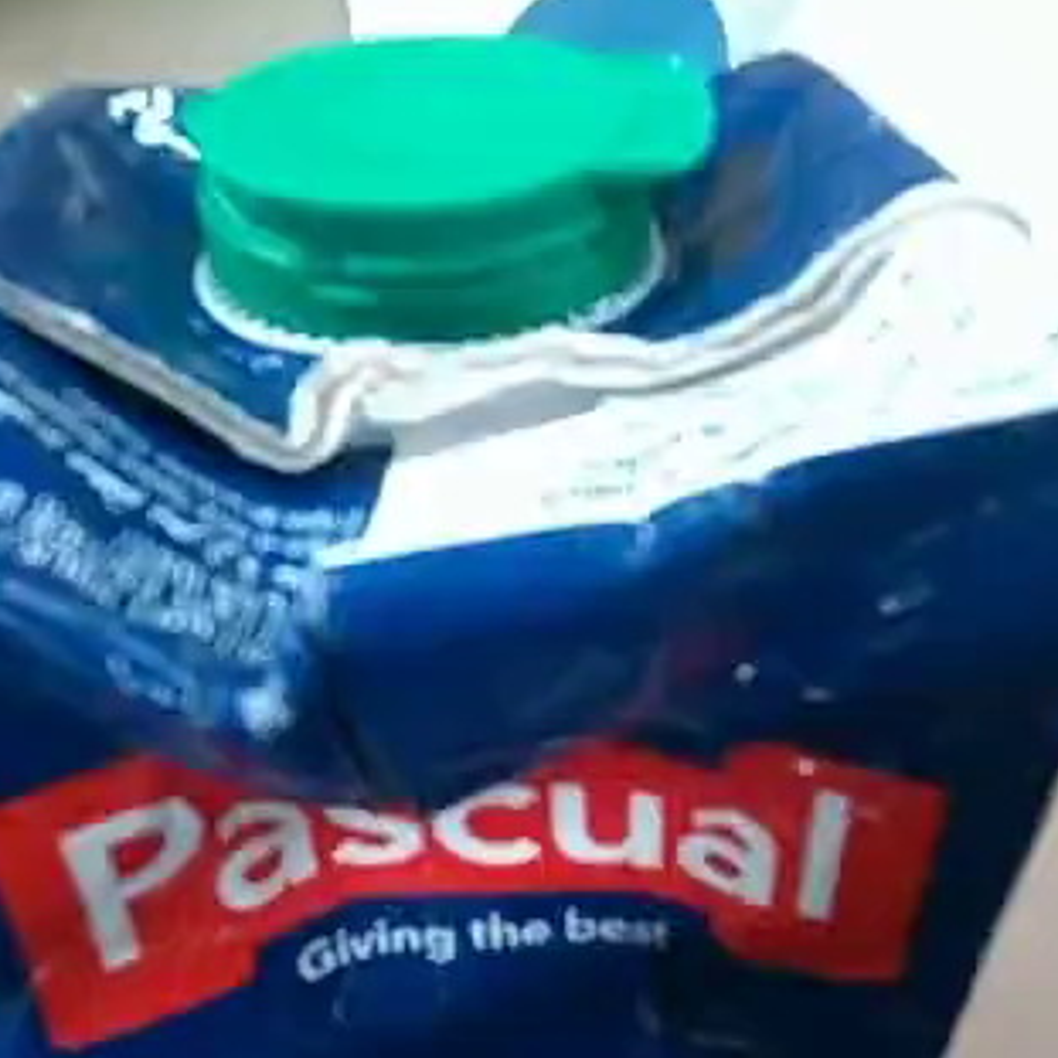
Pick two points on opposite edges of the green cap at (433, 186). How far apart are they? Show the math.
Real size ≈ 3.3 cm
Edges: (204, 250), (715, 108)
Size in the image = sqrt((715 - 204)^2 + (250 - 108)^2) = 530 px
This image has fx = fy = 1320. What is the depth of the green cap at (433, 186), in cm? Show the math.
Distance = focal length * real size / size in the image = 1320 * 3.3 / 530 = 8.2 cm
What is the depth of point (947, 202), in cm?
7.2
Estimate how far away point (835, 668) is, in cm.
6.8
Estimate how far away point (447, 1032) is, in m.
0.081
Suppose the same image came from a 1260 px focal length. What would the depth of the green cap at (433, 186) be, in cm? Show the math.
Distance = focal length * real size / size in the image = 1260 * 3.3 / 530 = 7.8 cm
